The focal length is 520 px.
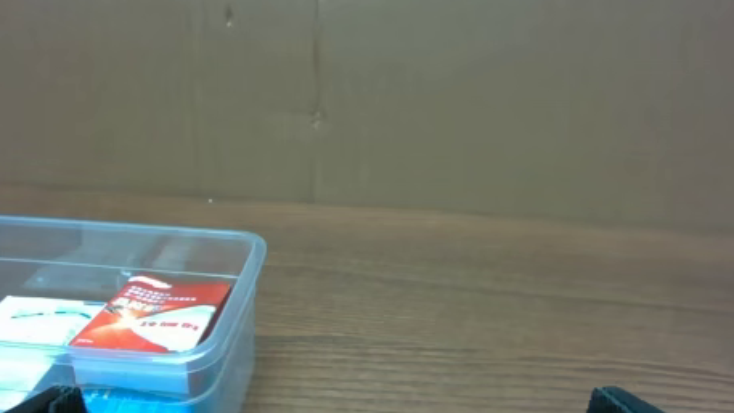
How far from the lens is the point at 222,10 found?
0.573 m

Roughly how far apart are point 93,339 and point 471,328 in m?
0.281

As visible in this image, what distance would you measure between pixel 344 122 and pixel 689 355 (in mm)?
400

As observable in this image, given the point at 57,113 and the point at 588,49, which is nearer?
the point at 588,49

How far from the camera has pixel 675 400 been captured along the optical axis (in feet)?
1.190

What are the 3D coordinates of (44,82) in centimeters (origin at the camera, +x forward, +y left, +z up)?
(61.4, 39.7, 15.3)

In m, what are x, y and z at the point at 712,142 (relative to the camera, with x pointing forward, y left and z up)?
(0.596, -0.375, 0.069)

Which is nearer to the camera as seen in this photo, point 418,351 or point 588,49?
point 418,351

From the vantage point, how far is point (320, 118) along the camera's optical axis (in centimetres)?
61.3

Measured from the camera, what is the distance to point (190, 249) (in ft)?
1.146

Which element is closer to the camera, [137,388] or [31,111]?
[137,388]

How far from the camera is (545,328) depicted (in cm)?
43.0

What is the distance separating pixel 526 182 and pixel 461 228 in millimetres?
100

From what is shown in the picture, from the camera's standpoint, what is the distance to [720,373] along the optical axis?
1.286ft

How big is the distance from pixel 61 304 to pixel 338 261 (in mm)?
251

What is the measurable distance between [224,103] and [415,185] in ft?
0.815

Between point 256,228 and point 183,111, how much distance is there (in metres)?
0.176

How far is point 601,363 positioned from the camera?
0.394 metres

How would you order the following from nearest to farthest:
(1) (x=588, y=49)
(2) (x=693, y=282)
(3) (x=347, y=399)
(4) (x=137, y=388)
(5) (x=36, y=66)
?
(4) (x=137, y=388)
(3) (x=347, y=399)
(2) (x=693, y=282)
(1) (x=588, y=49)
(5) (x=36, y=66)

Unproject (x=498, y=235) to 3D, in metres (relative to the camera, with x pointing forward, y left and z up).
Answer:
(0.588, -0.145, -0.032)

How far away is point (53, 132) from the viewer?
638mm

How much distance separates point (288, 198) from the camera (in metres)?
0.655

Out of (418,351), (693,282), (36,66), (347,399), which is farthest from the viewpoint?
(36,66)
